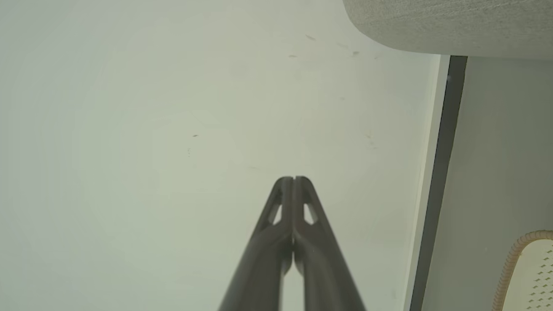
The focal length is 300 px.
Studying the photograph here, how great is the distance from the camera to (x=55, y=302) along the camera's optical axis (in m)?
0.80

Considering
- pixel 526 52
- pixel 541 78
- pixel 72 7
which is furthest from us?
pixel 72 7

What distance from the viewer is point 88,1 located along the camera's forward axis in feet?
1.83

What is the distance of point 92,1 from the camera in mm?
559

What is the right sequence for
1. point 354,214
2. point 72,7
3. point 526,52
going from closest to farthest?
point 526,52 → point 72,7 → point 354,214

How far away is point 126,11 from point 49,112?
24.9cm

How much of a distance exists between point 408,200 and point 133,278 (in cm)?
73.1

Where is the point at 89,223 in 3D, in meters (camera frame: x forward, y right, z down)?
(0.719, -0.426, 0.156)

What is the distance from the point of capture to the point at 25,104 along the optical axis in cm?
61.4

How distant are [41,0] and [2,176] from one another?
0.36 m

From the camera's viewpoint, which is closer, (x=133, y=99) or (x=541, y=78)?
(x=541, y=78)

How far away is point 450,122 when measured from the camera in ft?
2.16

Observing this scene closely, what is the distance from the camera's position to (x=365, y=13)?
1.207 feet

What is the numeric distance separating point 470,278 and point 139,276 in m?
0.82

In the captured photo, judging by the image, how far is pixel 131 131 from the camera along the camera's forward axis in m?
0.65

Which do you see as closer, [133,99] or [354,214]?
[133,99]

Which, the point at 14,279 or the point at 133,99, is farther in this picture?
the point at 14,279

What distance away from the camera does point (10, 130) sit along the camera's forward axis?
62.7 cm

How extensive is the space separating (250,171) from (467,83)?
0.51m

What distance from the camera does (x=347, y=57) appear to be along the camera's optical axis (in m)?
0.61

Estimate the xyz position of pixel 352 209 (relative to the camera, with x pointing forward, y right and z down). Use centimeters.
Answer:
(74.1, 19.3, 13.5)

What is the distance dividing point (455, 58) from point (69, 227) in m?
0.93

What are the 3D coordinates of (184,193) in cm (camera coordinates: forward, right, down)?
(70.7, -20.6, 8.6)
